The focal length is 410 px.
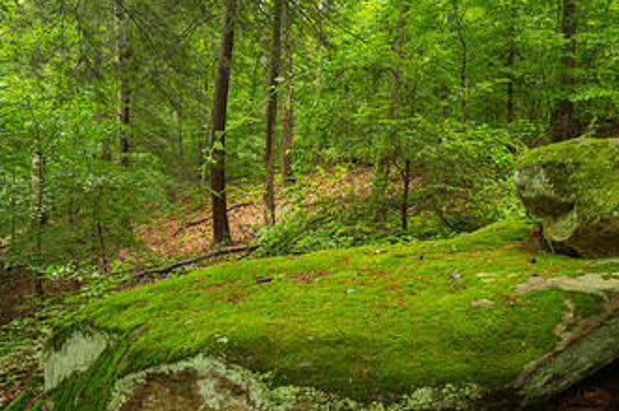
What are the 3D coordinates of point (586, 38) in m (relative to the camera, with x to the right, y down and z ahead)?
(5.48, -3.25, 7.92)

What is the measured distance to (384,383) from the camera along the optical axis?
2.18 m

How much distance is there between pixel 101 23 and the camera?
18.2ft

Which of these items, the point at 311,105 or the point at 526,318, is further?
the point at 311,105

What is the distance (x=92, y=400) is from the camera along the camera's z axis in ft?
8.79

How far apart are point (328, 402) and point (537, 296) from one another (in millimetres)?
1502

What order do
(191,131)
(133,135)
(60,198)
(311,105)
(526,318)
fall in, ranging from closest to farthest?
(526,318) < (311,105) < (60,198) < (133,135) < (191,131)

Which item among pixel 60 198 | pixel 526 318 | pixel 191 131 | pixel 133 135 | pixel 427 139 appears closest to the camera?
pixel 526 318

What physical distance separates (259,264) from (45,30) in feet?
16.0

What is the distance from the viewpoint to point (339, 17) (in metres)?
6.02

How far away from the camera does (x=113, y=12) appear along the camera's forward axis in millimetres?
5452

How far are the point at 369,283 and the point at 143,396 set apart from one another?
173 cm

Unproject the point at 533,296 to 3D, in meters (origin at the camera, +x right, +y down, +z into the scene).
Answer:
(1.47, 0.60, 2.52)

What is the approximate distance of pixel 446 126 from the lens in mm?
4840

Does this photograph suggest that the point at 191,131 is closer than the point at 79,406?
No

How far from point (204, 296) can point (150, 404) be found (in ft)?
3.17

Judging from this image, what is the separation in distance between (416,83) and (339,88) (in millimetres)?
1028

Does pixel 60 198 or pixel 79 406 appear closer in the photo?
pixel 79 406

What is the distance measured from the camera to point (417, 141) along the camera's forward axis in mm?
4630

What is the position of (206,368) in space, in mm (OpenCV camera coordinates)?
(-585, 966, 2379)

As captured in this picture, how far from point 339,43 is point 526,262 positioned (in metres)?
4.67

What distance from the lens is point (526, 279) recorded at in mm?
2732

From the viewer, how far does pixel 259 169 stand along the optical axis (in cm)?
1685
